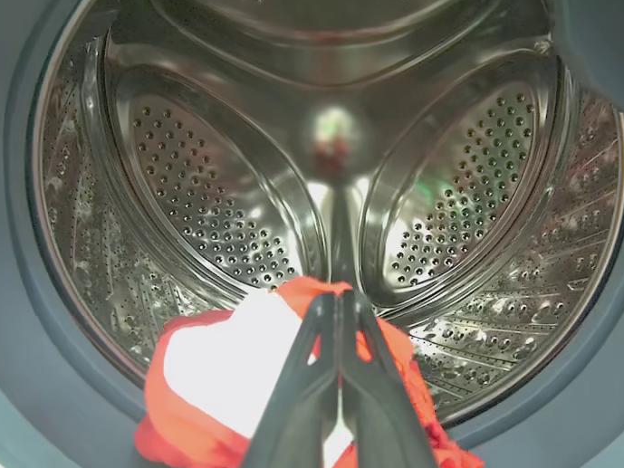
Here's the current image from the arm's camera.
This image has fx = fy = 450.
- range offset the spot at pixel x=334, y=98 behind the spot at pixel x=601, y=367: 17 cm
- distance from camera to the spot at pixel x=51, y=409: 19 cm
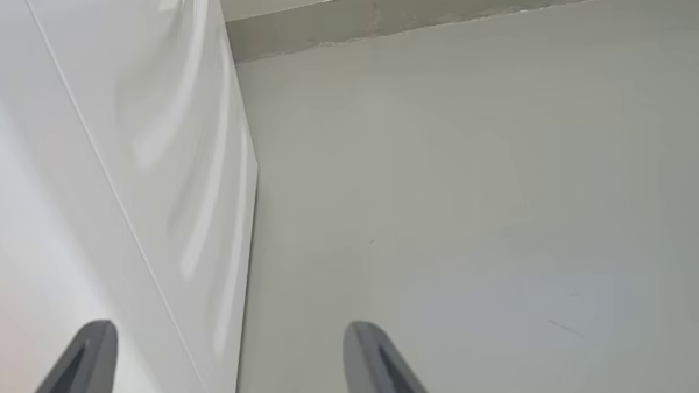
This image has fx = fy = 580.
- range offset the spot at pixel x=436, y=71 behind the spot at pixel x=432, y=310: 34 cm
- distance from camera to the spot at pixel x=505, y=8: 94 cm
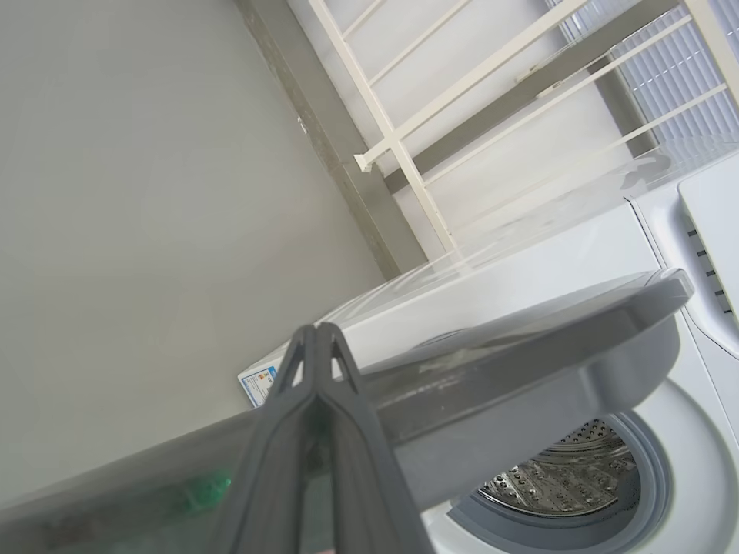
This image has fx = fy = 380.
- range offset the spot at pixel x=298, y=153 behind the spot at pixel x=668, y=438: 65 cm
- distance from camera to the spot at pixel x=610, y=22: 78 cm
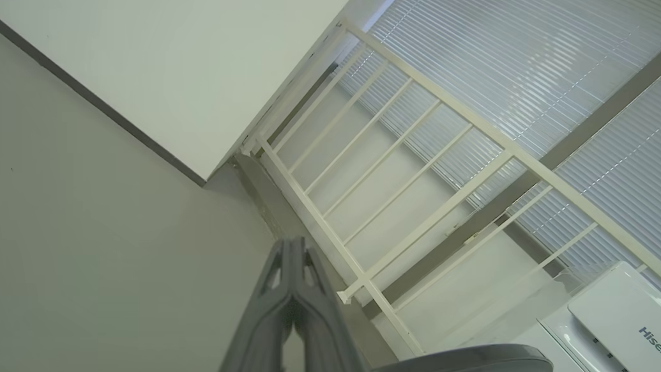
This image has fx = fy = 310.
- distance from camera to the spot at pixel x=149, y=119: 110 cm
